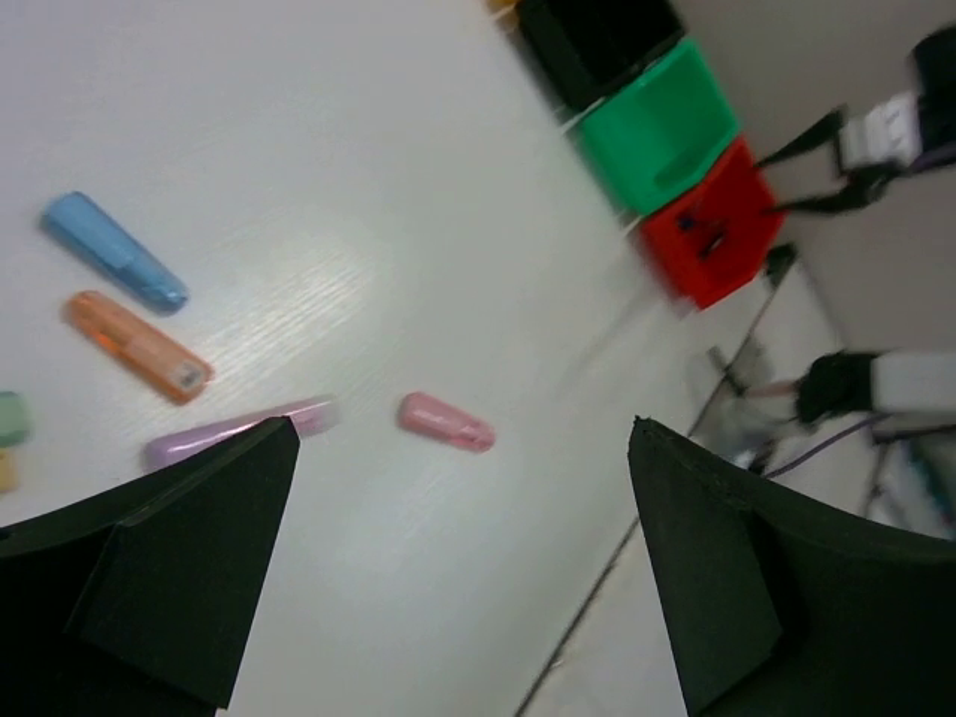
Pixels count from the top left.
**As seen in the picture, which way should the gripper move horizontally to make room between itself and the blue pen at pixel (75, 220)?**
right

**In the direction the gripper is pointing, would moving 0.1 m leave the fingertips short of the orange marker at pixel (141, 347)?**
Yes

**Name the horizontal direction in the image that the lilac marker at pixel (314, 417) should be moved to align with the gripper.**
right

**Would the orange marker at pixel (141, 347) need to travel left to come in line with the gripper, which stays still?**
No

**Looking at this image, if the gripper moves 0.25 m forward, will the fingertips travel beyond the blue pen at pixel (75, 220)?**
Yes

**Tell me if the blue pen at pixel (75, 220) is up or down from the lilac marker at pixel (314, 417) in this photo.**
up

